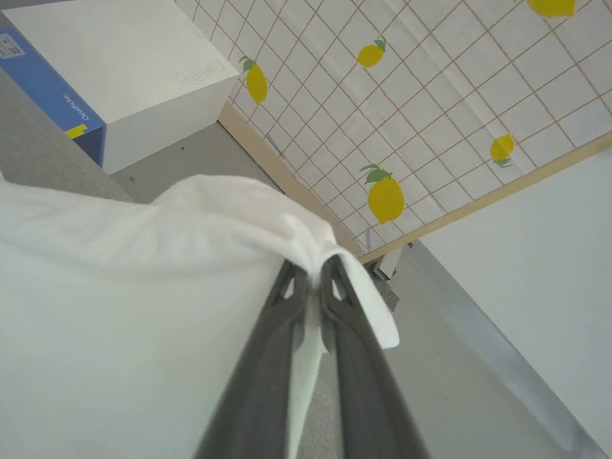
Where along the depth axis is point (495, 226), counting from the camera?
~71.5 centimetres
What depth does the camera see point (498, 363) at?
~95.5 centimetres
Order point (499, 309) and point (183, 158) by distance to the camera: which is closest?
point (183, 158)
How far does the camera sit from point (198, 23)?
~59.6 centimetres
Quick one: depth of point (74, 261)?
~14.4 centimetres
